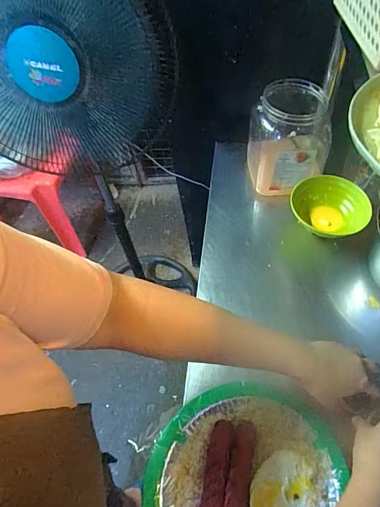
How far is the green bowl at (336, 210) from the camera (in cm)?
66.5
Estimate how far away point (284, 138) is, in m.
0.62
